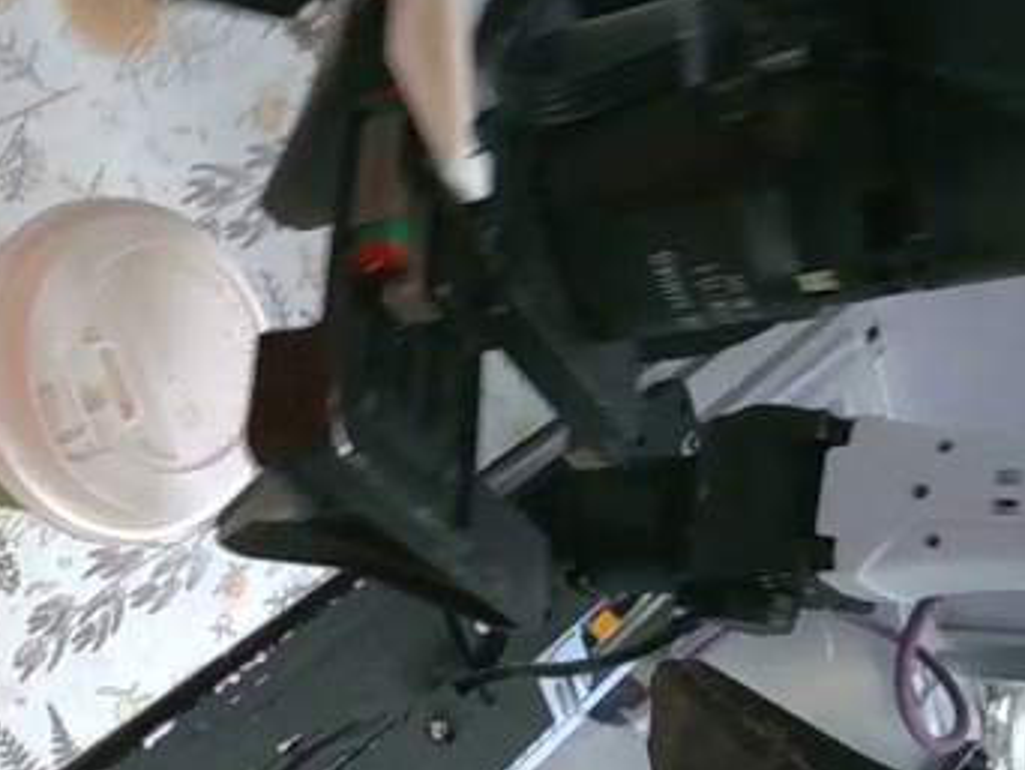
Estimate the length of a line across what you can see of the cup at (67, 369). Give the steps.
True span ≈ 8.0 cm
Edges: (58, 526), (78, 203)
Apparent span = √((78 − 58)² + (526 − 203)²) = 324 px
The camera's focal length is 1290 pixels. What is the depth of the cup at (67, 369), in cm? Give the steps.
Depth = focal length × true span ÷ apparent span = 1290 × 8.0 ÷ 324 = 31.9 cm
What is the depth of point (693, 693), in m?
0.133
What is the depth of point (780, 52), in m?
0.193
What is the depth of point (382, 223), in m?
0.192
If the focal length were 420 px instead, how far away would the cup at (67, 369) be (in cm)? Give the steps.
Depth = focal length × true span ÷ apparent span = 420 × 8.0 ÷ 324 = 10.4 cm
